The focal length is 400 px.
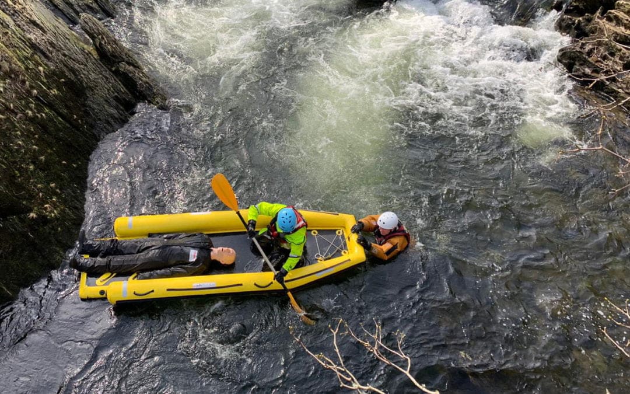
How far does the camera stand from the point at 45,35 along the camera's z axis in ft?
23.3

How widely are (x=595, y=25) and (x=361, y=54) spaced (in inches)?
216

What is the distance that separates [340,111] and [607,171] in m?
5.26

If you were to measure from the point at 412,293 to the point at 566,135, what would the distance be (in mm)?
5194

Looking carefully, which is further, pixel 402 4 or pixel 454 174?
pixel 402 4

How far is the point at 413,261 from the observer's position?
20.5ft

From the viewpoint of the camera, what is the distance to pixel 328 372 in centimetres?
507

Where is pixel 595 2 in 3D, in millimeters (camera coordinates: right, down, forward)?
(6823, -4729, 9789)

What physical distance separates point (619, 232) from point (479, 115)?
135 inches

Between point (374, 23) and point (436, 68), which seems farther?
point (374, 23)

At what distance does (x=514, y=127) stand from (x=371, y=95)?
10.2 ft

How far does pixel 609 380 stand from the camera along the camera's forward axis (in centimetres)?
508

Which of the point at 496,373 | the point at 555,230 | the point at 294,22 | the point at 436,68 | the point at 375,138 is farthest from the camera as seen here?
the point at 294,22

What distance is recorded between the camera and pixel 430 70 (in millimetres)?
9844

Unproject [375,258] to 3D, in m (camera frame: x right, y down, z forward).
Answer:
(0.94, 0.94, 6.17)

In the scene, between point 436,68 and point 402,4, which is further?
point 402,4

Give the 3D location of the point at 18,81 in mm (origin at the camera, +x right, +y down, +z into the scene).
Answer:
(-4558, -1778, 6191)

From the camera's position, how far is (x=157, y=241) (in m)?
5.72

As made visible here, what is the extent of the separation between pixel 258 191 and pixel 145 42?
609 cm

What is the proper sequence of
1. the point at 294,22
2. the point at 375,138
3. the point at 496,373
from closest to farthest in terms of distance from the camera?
the point at 496,373 → the point at 375,138 → the point at 294,22

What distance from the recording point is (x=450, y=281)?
6.06 m

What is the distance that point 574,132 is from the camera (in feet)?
27.3

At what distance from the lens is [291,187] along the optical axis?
7.27m
